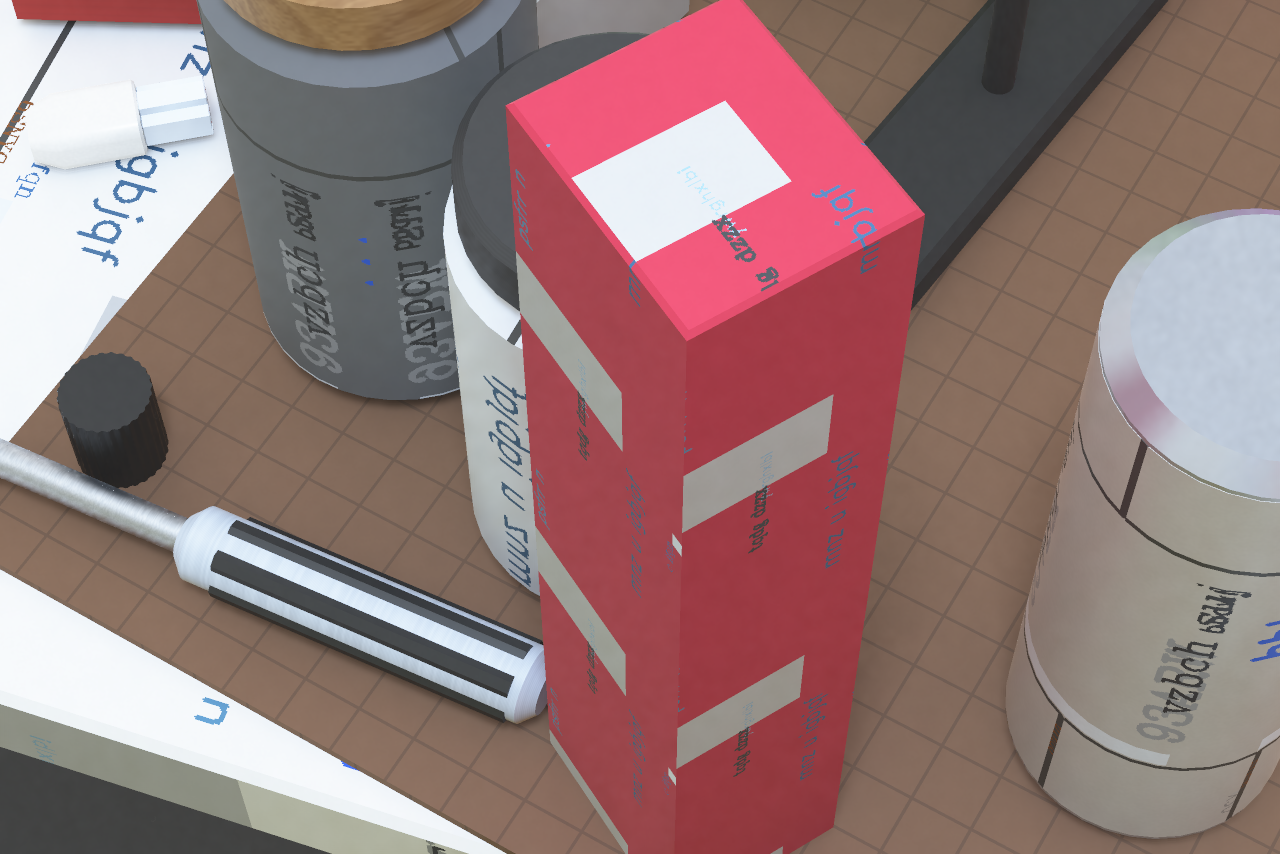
(1) Distance from camera to the screwdriver at (317, 593) minus distance to the box at (705, 425): what is it?
(1) 165 millimetres
(2) 82 millimetres
(3) 20 millimetres
(4) 40 millimetres
Solution: 1
(2) Is pixel (1097, 390) nearer to the point the photo was taken from than the cap at (113, 419)?
(1) No
(2) Yes
Solution: 2
(3) please estimate depth for pixel (90, 565)
(1) 255 millimetres
(2) 1133 millimetres
(3) 537 millimetres
Solution: 3
(4) Please tell me the depth of the plug at (115, 121) as seen from the camera.
(1) 1122 millimetres
(2) 585 millimetres
Solution: 2
(5) Let me know the depth of pixel (839, 298).
(1) 207 millimetres
(2) 345 millimetres
Solution: 2
(6) Distance, pixel (816, 385) to the cap at (113, 419)?
(1) 106 millimetres
(2) 212 millimetres
Solution: 2
